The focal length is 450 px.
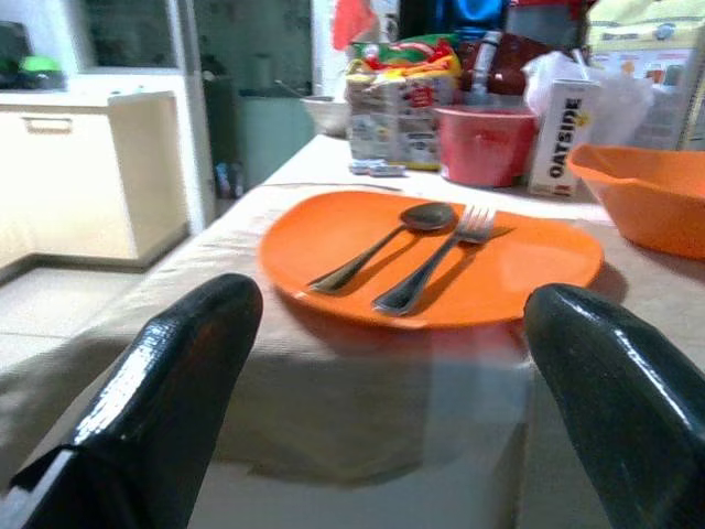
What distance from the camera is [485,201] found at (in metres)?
0.448

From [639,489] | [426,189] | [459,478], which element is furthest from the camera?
[426,189]

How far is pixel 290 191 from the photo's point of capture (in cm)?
46.4

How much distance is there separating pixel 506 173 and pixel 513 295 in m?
0.274

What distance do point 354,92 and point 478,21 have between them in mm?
260

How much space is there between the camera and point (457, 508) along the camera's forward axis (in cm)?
26.9

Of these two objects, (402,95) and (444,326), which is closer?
(444,326)

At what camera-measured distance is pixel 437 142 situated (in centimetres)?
54.8

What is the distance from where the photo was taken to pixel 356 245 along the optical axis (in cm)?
31.1

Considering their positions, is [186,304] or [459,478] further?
[459,478]

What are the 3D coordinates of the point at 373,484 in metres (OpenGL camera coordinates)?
(0.010, -0.123, -0.250)

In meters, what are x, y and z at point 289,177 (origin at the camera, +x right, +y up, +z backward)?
(-0.078, 0.100, -0.524)

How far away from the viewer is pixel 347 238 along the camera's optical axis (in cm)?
32.2

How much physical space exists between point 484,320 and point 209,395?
6.30 inches

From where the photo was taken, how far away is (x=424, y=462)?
0.245m

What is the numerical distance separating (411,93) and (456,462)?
42.9cm

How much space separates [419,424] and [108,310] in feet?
0.588

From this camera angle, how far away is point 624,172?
0.392m

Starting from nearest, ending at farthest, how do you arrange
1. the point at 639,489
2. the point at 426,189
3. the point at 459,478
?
the point at 639,489 < the point at 459,478 < the point at 426,189

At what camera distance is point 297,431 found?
9.11 inches

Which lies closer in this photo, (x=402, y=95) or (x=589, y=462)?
(x=589, y=462)

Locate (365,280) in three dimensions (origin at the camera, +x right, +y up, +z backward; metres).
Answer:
(0.005, -0.010, -0.262)

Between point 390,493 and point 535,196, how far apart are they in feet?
1.070
